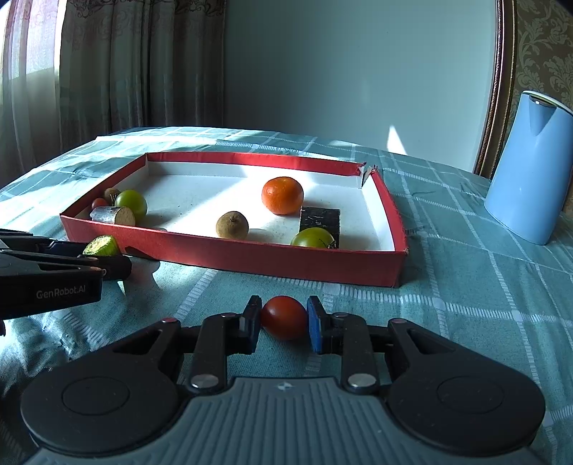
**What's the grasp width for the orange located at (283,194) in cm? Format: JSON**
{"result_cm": 4.3}

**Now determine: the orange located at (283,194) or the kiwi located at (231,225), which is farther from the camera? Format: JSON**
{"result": "orange"}

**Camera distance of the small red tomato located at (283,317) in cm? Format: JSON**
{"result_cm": 12.7}

